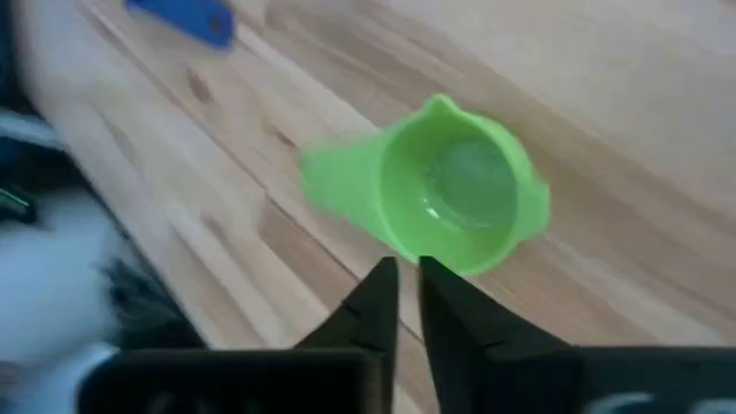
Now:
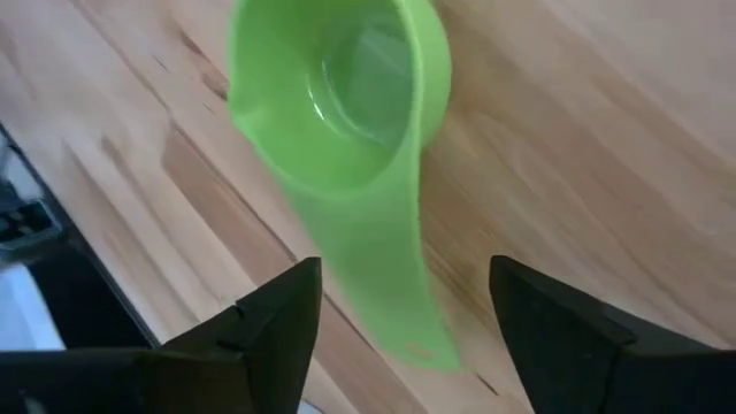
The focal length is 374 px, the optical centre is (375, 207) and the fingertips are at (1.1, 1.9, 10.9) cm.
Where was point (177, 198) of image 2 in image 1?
[270, 257]
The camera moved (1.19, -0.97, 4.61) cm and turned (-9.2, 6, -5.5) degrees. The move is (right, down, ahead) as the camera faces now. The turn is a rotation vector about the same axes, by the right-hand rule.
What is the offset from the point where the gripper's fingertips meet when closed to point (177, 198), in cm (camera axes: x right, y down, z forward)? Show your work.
In image 1: (270, 257)
Lens distortion: small
Without the rotation = (270, 257) rotated by (9.2, -6, 5.5) degrees = (226, 185)
Shift in x = 226 - 177 = 49 px
Pixels from centre = 226 - 375 = -149 px
Depth = (focal length · move right - pixels from centre · move ahead) / shift = (374 · 1.19 - (-149) · 4.61) / 49 = (445.06 - (-686.89)) / 49 = 1131.95 / 49 = 23.1 cm
Right of the camera = (x - centre x) · depth / focal length = (177 - 375) · 23.1 / 374 = -12.2 cm
Down from the camera = (y - centre y) · depth / focal length = (198 - 207) · 23.1 / 374 = -0.6 cm
Offset = (right, down, depth) - fingertips = (-12.2, -0.6, 23.1) - (1.1, 1.9, 10.9) = (-13.3, -2.5, 12.2) cm
If I closed now, would that point be between the fingertips? no
